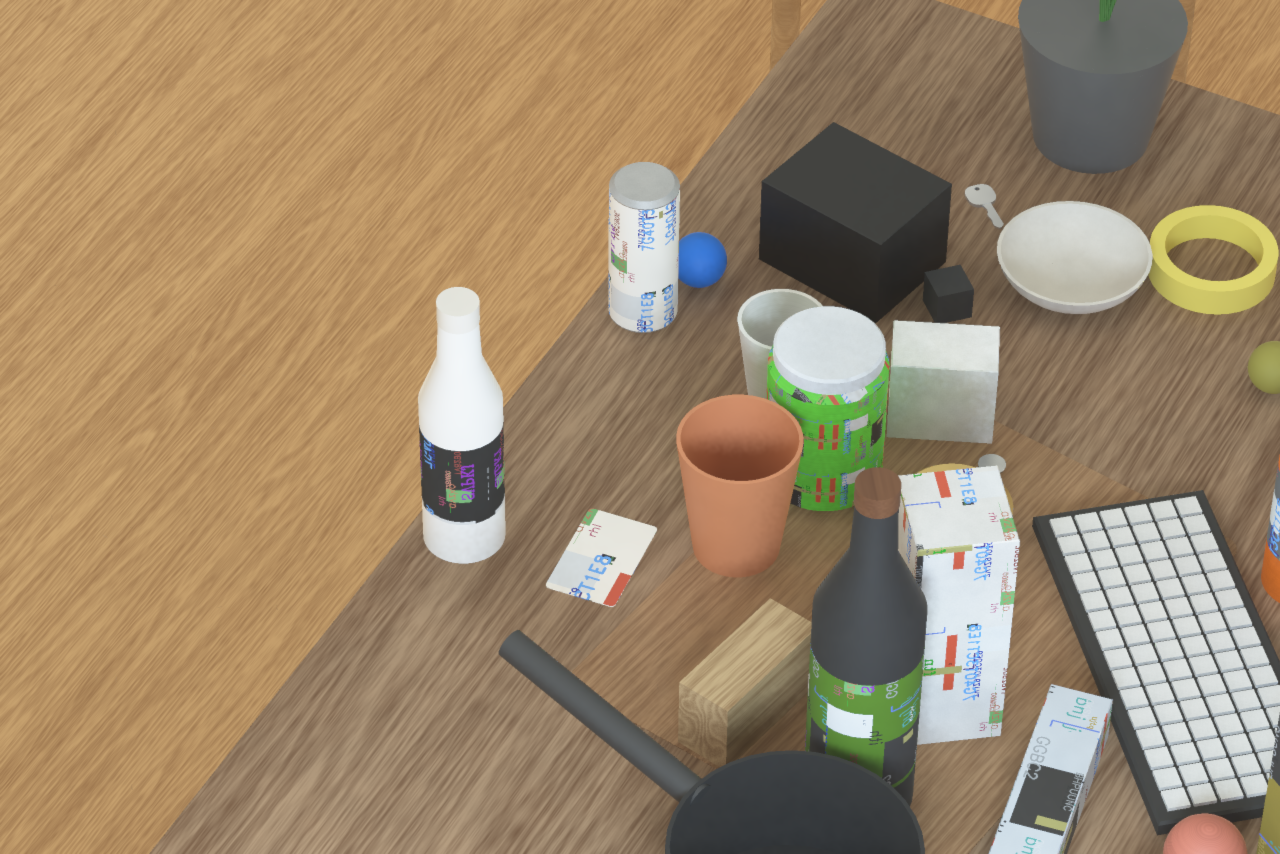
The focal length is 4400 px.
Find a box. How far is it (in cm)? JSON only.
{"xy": [854, 221], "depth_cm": 333.3}
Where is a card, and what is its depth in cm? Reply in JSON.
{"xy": [601, 557], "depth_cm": 319.3}
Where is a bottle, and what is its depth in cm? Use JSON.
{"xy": [869, 644], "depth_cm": 287.8}
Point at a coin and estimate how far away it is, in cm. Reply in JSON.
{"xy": [992, 461], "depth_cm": 326.4}
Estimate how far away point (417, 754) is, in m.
3.06
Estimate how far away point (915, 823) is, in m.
2.89
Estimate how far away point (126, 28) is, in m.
4.63
